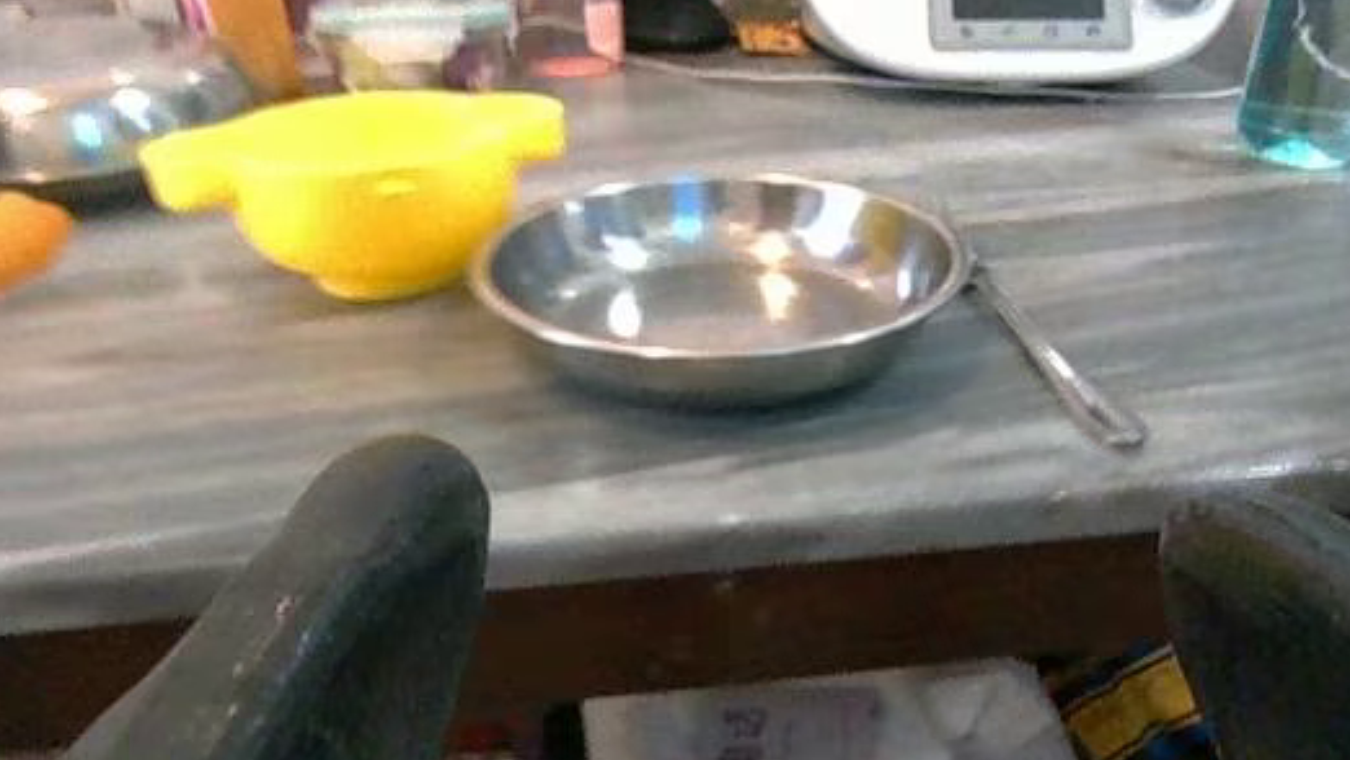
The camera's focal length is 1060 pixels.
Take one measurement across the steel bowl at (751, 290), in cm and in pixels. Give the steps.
Physical size ≈ 14.8 cm
Endpoints: (477, 290), (960, 290)
Size in the image = 960 - 477 = 483 px
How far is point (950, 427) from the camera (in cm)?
30.4
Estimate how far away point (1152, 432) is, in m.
0.302
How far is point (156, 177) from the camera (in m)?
0.349
